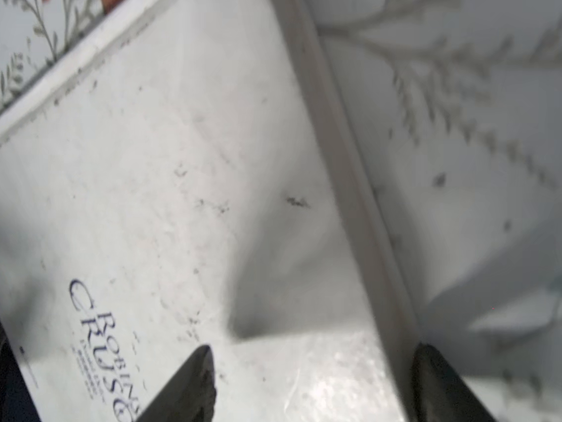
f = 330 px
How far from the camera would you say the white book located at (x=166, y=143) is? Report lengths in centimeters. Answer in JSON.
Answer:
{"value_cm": 10.8}
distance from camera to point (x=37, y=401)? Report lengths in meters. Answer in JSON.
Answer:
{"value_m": 0.210}
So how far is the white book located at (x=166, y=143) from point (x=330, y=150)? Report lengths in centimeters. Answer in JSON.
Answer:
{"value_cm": 5.4}
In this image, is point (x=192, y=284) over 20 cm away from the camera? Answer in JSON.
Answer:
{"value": false}
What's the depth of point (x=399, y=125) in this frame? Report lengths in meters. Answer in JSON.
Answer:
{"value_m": 0.082}
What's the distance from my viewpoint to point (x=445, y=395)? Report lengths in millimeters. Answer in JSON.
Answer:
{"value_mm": 76}
